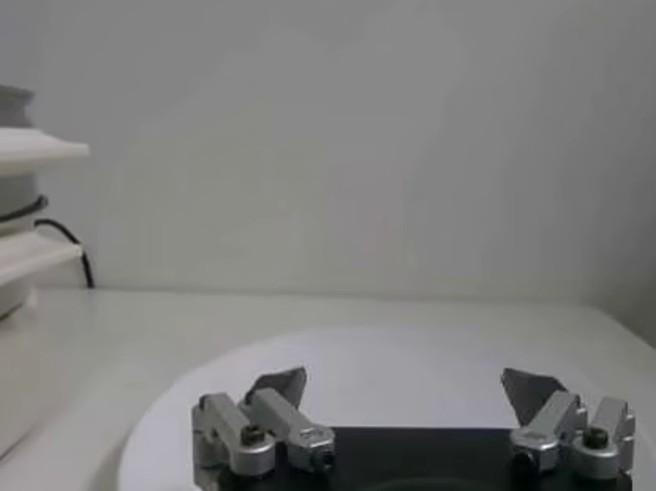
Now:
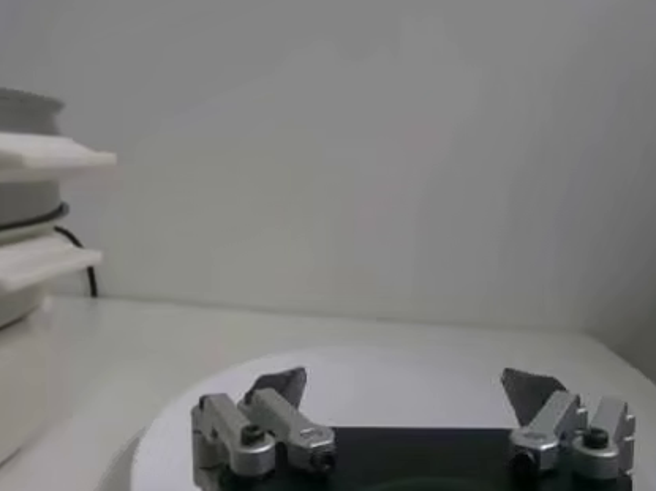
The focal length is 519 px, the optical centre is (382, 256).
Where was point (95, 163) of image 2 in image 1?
[65, 154]
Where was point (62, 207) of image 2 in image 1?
[40, 200]
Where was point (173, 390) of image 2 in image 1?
[169, 380]
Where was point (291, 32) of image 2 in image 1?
[273, 7]
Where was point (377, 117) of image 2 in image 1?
[366, 92]
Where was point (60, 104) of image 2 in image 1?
[29, 95]
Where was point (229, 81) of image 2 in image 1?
[213, 61]
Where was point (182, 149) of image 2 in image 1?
[169, 134]
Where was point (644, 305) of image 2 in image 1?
[647, 273]
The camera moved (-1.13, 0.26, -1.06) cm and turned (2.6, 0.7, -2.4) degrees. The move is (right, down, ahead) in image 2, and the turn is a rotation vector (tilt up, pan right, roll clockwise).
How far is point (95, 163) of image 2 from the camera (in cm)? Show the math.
In image 1: (65, 154)
Lens distortion: small
With the camera's turn undone = (65, 154) rotated by (-2.6, -0.7, 2.4) degrees = (63, 164)
Disparity in x = 63 - 95 = -32 px
Pixels from centre = 63 - 382 = -319 px
Depth = (focal length · move right - pixels from centre · move ahead) / disparity = (519 · (-1.13) - (-319) · (-1.06)) / (-32) = (-586.47 - 338.14) / (-32) = -924.61 / (-32) = 28.9 cm
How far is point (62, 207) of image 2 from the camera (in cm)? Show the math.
In image 1: (40, 200)
Lens distortion: small
With the camera's turn undone = (40, 200) rotated by (-2.6, -0.7, 2.4) degrees = (35, 209)
Disparity in x = 35 - 62 = -27 px
Pixels from centre = 35 - 382 = -347 px
Depth = (focal length · move right - pixels from centre · move ahead) / disparity = (519 · (-1.13) - (-347) · (-1.06)) / (-27) = (-586.47 - 367.82) / (-27) = -954.29 / (-27) = 35.3 cm
